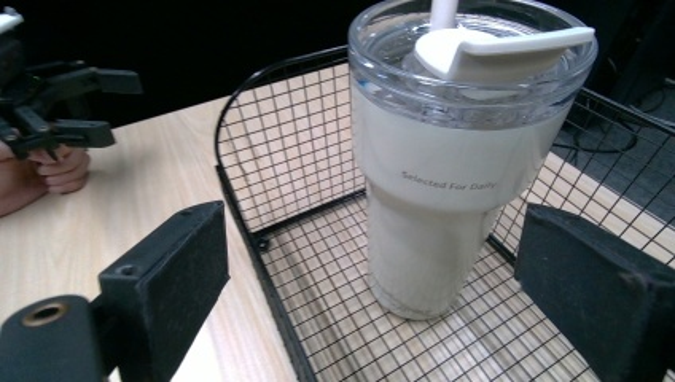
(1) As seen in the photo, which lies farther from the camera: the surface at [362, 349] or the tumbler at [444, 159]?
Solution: surface at [362, 349]
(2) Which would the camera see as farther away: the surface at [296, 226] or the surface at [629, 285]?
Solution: surface at [296, 226]
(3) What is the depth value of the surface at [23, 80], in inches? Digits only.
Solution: 12.8
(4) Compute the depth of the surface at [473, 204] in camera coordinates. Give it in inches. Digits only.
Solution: 6.0
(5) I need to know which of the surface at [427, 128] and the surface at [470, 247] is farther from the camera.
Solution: surface at [470, 247]
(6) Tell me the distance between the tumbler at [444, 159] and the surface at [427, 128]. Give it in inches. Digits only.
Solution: 0.6
